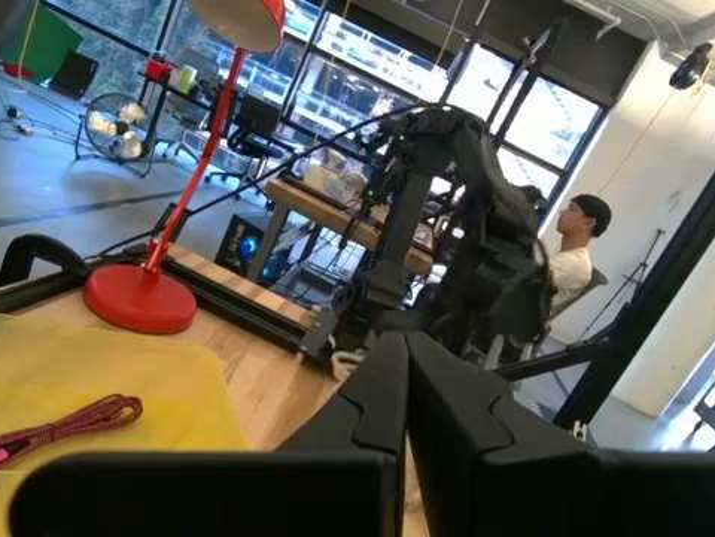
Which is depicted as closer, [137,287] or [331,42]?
[137,287]

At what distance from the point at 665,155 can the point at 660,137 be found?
0.560 feet

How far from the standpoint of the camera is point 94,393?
19.32 inches

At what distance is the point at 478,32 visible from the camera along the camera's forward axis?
14.733 feet

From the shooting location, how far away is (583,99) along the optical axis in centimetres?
456.3

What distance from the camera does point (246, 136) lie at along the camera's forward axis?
4.544 m

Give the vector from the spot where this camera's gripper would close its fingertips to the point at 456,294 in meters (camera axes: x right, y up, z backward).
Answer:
(0.094, -0.008, -0.403)

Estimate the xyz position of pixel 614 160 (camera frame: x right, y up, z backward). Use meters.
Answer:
(2.432, 1.022, -4.531)

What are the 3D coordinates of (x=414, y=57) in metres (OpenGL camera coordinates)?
(0.537, 1.976, -4.527)

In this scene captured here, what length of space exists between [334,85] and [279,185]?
2892mm

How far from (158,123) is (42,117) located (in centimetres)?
93.7

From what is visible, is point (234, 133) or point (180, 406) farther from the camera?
point (234, 133)

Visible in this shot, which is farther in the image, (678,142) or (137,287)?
(678,142)

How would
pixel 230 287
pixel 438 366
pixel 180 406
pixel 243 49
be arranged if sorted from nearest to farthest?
pixel 438 366 < pixel 180 406 < pixel 243 49 < pixel 230 287

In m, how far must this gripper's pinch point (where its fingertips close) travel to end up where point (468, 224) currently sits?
0.424

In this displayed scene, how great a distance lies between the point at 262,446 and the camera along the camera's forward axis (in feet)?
1.737

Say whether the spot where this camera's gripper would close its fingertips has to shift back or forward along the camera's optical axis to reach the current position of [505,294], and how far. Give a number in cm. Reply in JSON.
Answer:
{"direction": "forward", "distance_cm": 33.8}

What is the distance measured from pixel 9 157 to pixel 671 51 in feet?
17.668

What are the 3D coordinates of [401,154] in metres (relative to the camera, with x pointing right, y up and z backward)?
(0.066, 0.171, -0.729)

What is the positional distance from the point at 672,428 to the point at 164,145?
558.7 cm

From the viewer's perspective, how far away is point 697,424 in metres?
4.465

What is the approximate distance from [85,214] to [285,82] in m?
2.358

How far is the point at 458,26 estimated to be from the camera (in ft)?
14.772

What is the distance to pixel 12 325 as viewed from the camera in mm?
439

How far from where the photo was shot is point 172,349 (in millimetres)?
521

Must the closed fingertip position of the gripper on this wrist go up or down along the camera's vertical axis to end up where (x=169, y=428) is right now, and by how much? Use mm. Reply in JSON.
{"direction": "down", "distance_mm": 144}

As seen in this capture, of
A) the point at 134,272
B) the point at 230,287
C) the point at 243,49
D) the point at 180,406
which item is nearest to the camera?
the point at 180,406
